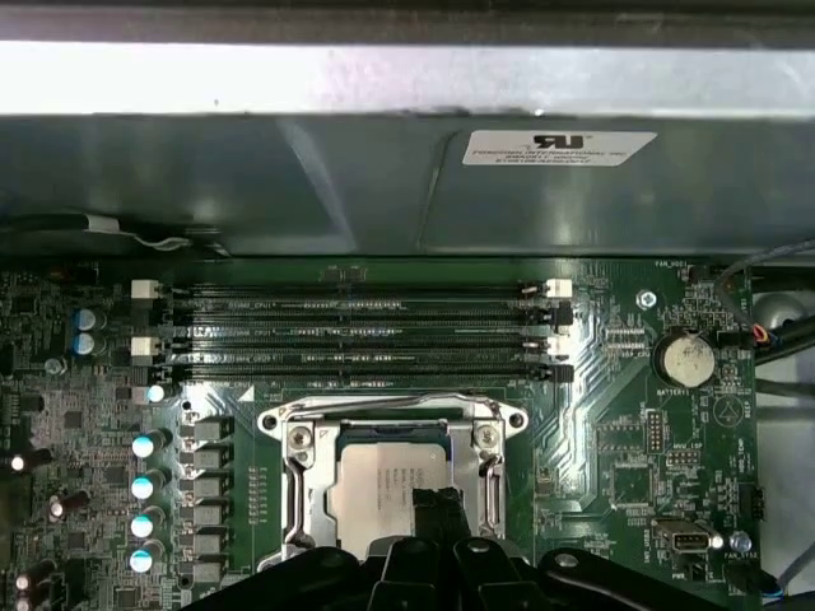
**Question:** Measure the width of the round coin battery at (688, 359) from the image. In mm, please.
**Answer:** Approximately 23 mm

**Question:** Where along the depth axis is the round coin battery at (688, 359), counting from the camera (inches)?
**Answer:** Approximately 7.5 in

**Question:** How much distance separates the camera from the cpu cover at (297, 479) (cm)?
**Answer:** Approximately 18.6 cm

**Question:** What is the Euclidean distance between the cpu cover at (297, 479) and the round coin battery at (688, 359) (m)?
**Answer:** Approximately 0.154 m

